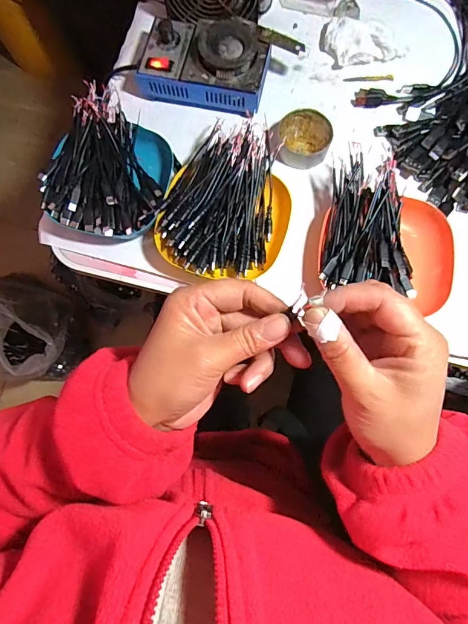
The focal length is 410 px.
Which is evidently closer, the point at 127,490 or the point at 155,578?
the point at 155,578

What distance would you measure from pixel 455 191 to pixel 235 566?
17.65 inches

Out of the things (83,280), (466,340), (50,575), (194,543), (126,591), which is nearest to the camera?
(126,591)

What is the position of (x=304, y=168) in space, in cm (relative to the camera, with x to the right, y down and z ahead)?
(8.5, -17.2, 48.8)

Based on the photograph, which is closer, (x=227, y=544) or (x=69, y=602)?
(x=69, y=602)

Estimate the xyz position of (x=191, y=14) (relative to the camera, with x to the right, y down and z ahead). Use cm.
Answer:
(-5.4, -38.1, 52.0)

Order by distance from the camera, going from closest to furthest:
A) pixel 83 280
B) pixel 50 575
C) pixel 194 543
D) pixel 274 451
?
pixel 50 575, pixel 194 543, pixel 274 451, pixel 83 280

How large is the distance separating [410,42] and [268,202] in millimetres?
306

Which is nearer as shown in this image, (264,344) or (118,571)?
(118,571)

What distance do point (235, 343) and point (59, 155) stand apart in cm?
35.8

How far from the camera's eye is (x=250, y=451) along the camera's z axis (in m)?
0.43

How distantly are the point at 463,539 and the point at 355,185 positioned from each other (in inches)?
13.02

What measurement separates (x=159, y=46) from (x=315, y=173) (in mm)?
247

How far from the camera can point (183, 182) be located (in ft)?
1.48

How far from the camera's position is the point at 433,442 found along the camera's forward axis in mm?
246

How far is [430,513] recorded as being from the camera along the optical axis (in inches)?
9.22

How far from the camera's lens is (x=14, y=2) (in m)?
0.98

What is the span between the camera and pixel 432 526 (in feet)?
0.76

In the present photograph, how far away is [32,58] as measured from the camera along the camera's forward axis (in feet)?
3.60

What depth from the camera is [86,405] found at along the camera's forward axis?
0.26 m

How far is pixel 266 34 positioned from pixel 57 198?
317mm

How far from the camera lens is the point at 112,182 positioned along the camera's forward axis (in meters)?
0.46

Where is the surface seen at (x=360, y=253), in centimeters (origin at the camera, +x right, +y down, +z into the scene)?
(13.3, -6.1, 42.8)
